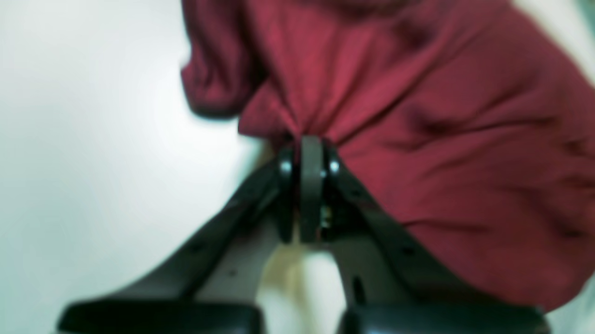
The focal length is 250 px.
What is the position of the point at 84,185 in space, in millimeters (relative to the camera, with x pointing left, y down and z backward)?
(113, 8, -129)

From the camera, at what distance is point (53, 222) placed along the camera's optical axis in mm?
122

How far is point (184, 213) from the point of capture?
14.2 centimetres

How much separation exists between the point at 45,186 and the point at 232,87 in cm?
10.7

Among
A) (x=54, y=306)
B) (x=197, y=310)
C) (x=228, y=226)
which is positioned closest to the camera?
(x=197, y=310)

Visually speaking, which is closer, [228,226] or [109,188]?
[228,226]

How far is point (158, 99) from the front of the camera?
0.148m

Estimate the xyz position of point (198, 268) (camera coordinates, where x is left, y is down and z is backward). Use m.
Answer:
(0.023, 0.022, -0.055)

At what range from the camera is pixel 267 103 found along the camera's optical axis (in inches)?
5.41

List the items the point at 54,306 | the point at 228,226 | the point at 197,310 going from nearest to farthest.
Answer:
the point at 197,310, the point at 228,226, the point at 54,306

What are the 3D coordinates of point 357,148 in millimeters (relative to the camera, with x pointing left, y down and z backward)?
(-38, -15, -175)

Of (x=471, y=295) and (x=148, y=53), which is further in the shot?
(x=148, y=53)

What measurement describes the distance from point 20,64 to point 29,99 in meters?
0.020

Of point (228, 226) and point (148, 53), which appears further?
point (148, 53)

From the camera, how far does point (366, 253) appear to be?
2.88 inches

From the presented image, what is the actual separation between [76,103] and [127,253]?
8.5 cm

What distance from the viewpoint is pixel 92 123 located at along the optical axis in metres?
0.135

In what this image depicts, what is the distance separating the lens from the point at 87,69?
0.454 ft

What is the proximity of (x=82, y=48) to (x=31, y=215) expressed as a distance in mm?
93

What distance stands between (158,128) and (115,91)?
0.030 m

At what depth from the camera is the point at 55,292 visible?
4.61 inches

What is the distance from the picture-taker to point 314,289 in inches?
6.20

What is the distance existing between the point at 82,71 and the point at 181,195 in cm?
8.7
